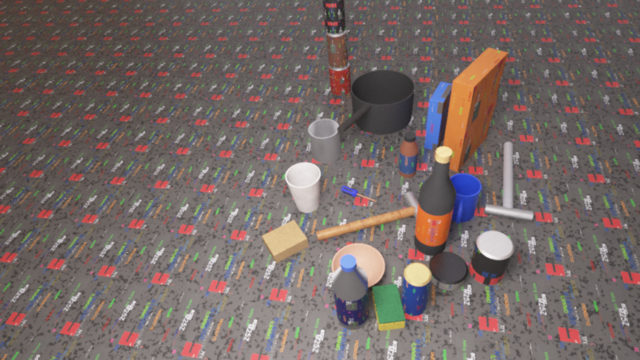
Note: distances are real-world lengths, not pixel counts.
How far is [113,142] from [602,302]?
1477 millimetres

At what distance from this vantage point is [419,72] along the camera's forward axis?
1545 millimetres

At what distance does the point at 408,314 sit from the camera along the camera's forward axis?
886mm

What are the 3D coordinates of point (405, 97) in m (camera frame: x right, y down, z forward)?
(0.288, -0.278, 1.386)

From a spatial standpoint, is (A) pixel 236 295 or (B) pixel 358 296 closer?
(B) pixel 358 296

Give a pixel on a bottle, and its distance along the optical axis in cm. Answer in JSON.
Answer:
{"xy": [408, 156], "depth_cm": 111.3}

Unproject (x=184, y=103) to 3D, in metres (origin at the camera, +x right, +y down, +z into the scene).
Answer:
(-0.512, -0.291, 1.557)

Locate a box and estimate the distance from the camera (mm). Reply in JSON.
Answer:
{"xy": [285, 241], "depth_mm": 1018}

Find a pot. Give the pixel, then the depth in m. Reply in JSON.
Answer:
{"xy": [381, 93], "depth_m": 1.431}

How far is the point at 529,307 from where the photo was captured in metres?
0.875

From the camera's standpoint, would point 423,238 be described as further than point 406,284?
Yes

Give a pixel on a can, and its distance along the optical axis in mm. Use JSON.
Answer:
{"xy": [337, 50], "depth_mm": 1360}

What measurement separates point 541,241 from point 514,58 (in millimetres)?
847

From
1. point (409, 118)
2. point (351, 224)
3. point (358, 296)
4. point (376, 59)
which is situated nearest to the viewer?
point (358, 296)

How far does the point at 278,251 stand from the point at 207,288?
0.189 meters

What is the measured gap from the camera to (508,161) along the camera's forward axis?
3.757 feet

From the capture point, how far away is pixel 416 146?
1.107m

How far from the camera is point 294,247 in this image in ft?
3.324

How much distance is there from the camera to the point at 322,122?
124.6 centimetres

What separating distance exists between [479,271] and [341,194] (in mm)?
417

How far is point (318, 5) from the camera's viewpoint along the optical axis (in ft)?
6.753
